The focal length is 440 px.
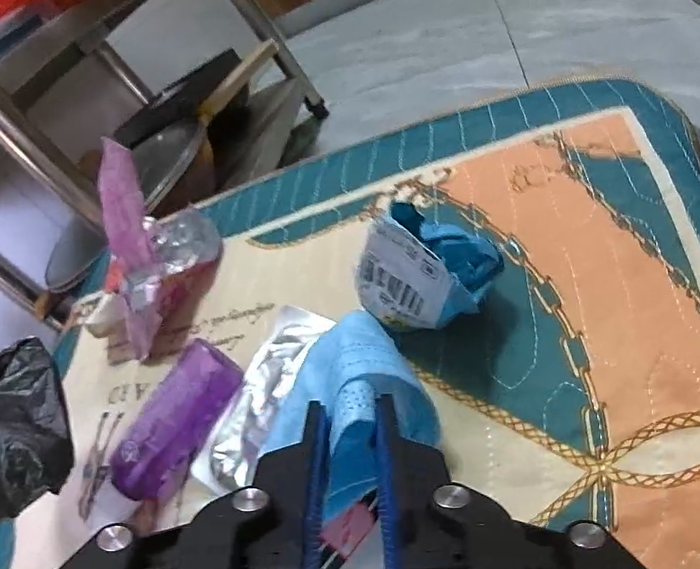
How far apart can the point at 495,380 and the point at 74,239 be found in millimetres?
620

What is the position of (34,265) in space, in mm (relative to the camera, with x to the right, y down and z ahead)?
(-558, -41, 641)

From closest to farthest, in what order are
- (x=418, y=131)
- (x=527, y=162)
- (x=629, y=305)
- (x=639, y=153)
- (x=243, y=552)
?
(x=243, y=552), (x=629, y=305), (x=639, y=153), (x=527, y=162), (x=418, y=131)

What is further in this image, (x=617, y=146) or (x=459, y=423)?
(x=617, y=146)

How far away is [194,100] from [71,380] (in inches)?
18.89

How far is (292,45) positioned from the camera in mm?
1369

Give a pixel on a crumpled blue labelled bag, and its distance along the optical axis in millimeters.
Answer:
[424,269], 132 millimeters

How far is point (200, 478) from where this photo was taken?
0.618ft

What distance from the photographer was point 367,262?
15.3 cm

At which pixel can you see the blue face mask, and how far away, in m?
[352, 377], 0.121 m

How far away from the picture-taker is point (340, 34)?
1.225m

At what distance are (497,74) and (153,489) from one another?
0.783 metres

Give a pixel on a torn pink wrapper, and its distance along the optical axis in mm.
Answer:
[129, 233], 235 mm

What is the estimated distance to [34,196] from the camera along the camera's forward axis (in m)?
0.649

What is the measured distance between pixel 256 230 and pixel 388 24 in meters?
1.089

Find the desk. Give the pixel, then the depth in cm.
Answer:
[662, 290], 13.0 cm

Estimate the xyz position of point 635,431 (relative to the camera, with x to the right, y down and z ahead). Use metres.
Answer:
(0.089, 0.045, 0.111)

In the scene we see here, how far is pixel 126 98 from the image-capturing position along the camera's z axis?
86.4 cm

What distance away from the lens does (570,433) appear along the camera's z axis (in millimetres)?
124

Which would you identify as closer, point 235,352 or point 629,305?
point 629,305

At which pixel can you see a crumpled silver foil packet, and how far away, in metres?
(258,405), 0.188 metres

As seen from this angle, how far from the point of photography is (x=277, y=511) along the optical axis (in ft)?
0.245

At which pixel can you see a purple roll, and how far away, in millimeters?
(176, 420), 190 millimeters
